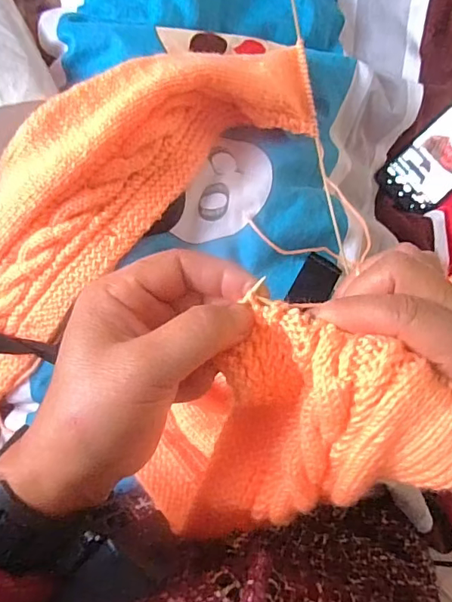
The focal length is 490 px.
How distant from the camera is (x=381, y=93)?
502 millimetres

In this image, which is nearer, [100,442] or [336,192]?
[100,442]

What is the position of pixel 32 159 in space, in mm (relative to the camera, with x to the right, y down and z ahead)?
(-138, -100, 370)

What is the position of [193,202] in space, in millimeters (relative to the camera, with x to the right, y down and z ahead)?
(-25, -80, 414)

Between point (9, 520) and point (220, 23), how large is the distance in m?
0.450

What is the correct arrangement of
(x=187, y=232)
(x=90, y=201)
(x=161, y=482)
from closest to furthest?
(x=161, y=482)
(x=90, y=201)
(x=187, y=232)

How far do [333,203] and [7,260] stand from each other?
26.9cm

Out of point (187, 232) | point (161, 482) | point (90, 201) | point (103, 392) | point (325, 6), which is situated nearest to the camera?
point (103, 392)

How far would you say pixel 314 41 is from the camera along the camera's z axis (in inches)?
20.28

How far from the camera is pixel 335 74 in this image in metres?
0.485

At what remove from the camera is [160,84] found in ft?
1.195

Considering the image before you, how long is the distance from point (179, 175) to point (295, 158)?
105mm

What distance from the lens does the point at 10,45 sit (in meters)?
0.390

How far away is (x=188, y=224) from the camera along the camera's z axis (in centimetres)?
41.8

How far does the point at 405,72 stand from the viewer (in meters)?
0.544

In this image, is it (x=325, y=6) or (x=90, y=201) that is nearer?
(x=90, y=201)

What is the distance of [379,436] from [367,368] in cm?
2.9

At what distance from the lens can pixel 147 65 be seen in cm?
37.9

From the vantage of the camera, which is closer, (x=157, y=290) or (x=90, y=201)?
(x=157, y=290)

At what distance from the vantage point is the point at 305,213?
1.370 ft

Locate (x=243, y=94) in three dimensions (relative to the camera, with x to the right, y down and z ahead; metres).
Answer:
(0.015, -0.158, 0.394)

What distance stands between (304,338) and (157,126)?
0.241 m

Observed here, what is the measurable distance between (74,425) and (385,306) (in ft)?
0.436
